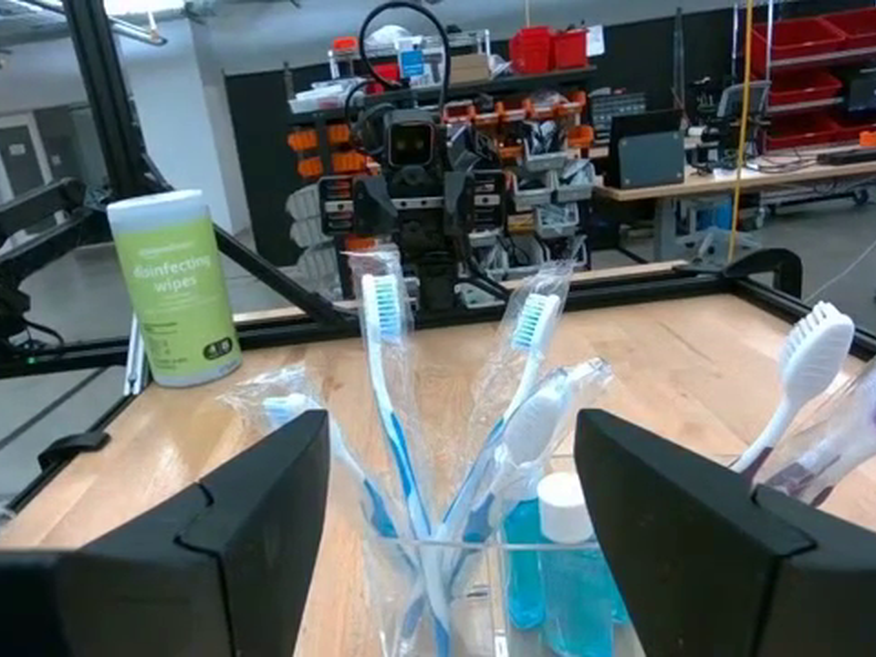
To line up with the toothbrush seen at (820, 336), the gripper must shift right.
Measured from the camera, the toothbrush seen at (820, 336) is 7.0 inches away.
